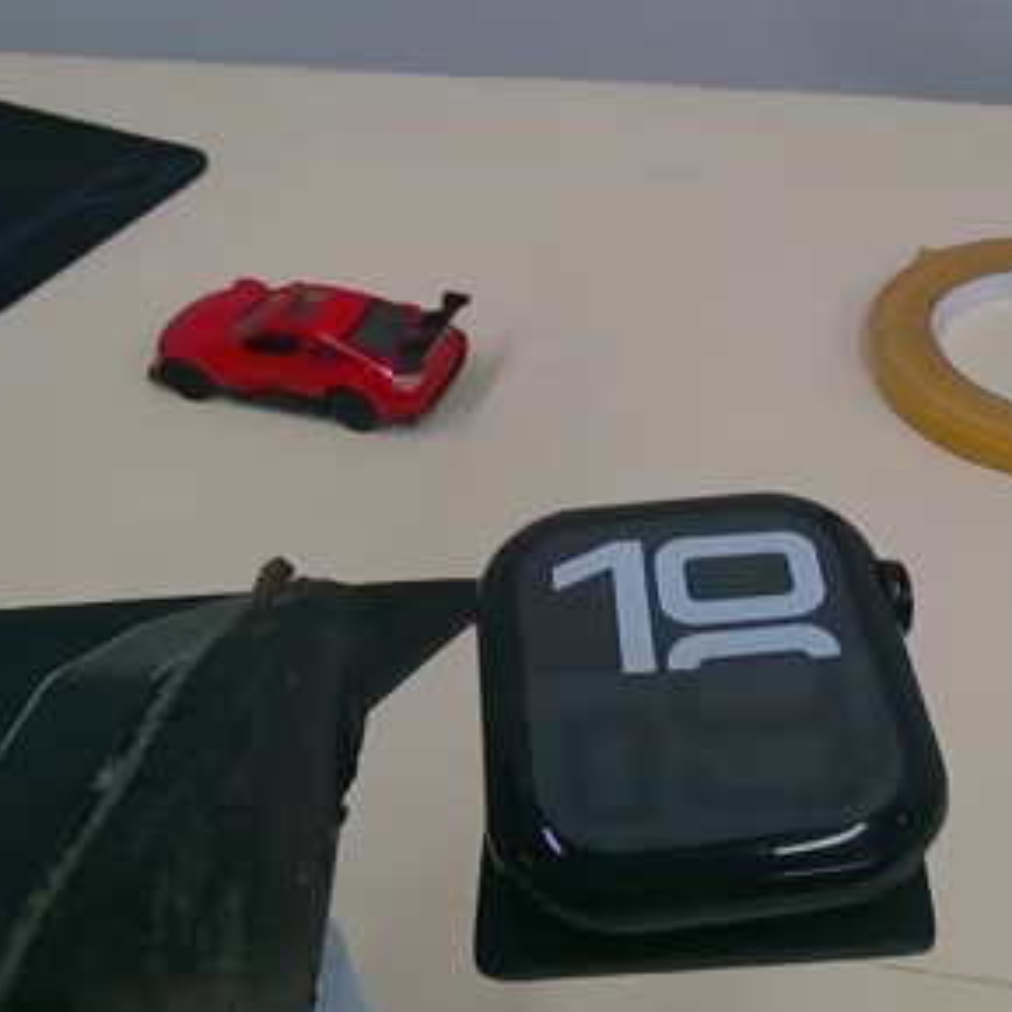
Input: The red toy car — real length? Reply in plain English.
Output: At its longest, the red toy car measures roughly 100 mm.
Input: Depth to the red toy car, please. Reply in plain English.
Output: Relative to the camera, the red toy car sits at a depth of 427 mm.
